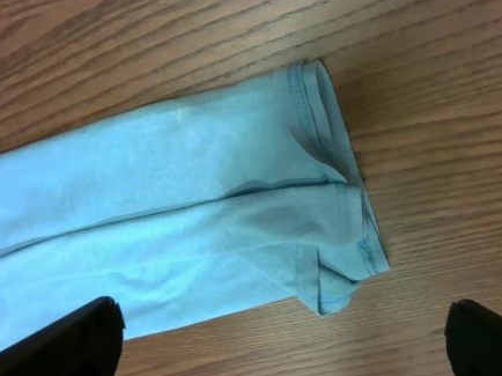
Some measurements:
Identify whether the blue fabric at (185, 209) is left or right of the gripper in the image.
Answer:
left
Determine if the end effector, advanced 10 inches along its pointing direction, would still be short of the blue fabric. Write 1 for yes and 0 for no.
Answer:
0
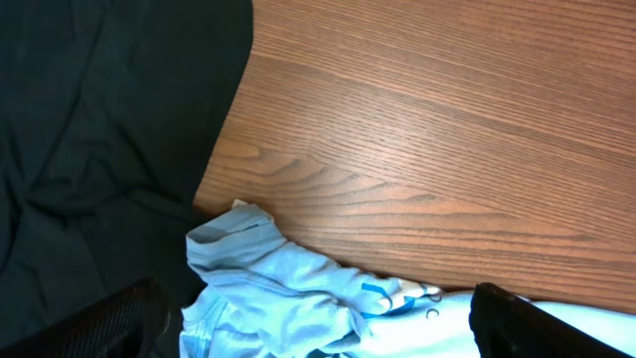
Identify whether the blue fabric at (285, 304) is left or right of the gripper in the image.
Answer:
left
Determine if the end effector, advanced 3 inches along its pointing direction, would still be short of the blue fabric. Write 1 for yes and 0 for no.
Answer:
1
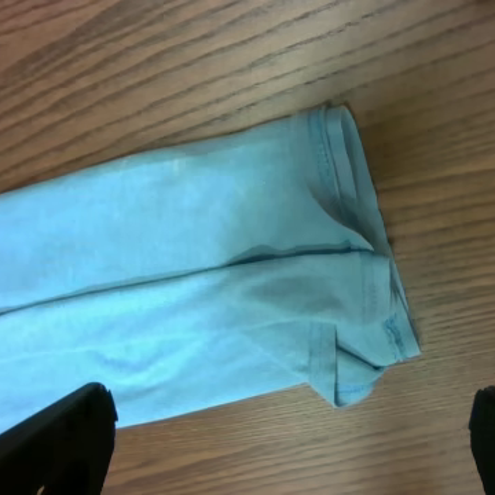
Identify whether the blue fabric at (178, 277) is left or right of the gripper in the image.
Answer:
left
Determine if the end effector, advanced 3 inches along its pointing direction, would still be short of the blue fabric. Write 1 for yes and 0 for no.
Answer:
1
